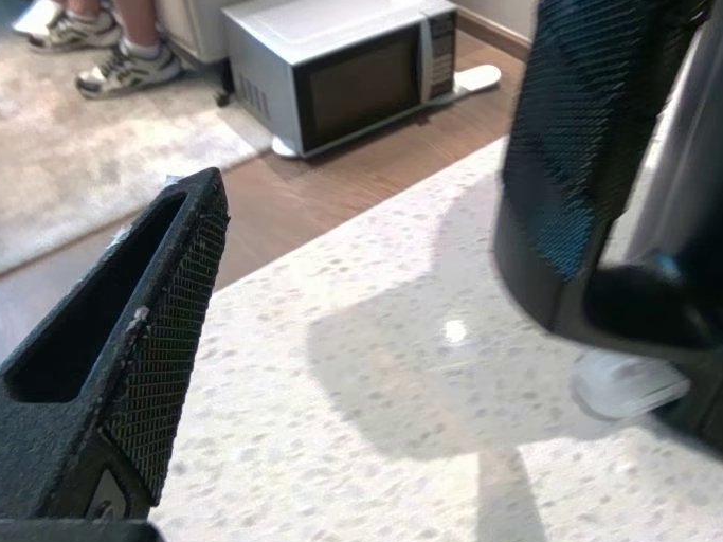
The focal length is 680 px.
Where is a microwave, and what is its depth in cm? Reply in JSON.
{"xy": [343, 41], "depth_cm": 150.2}
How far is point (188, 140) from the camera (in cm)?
166.2
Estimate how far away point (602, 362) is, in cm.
20.5
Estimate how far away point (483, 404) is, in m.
0.208
